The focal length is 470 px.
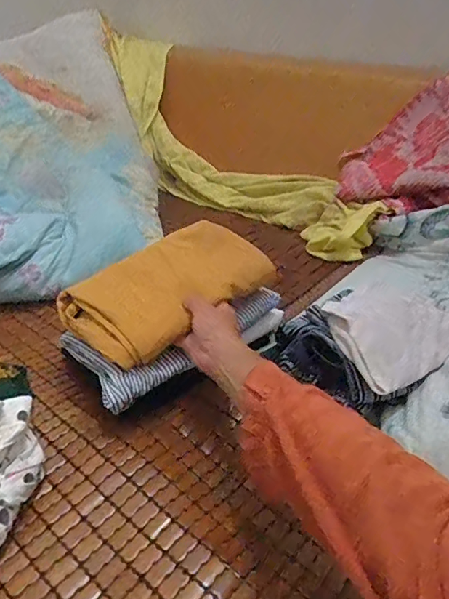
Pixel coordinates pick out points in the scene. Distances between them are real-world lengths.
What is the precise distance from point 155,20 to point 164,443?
4.506 feet

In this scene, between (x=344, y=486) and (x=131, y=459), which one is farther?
(x=131, y=459)

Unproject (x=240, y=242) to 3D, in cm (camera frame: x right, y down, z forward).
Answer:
(2.1, -7.6, 63.2)

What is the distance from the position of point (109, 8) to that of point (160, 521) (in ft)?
5.341

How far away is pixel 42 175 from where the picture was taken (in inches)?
34.94

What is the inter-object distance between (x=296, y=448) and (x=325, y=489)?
4.1cm

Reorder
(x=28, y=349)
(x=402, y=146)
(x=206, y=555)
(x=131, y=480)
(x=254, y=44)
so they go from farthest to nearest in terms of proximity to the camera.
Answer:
(x=254, y=44), (x=402, y=146), (x=28, y=349), (x=131, y=480), (x=206, y=555)

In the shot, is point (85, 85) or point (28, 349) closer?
point (28, 349)

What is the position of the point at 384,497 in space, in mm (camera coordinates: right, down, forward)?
(102, 126, 299)

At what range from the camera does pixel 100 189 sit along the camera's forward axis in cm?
85.7

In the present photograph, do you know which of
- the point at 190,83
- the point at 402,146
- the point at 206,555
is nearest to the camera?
the point at 206,555

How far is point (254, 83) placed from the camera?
3.643ft

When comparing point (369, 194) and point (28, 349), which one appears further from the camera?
point (369, 194)

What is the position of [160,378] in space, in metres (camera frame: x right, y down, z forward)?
(-0.074, 0.092, 0.553)

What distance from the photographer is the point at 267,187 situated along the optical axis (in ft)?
3.549

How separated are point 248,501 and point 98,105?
1107 millimetres

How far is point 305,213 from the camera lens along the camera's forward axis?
1.021 m

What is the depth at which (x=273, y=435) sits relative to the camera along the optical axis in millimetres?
382

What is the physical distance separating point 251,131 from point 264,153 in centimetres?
6.3

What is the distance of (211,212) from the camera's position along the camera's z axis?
3.879ft

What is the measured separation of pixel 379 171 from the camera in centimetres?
93.1

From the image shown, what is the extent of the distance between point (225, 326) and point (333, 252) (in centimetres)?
44.1

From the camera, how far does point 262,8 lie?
1.041 metres
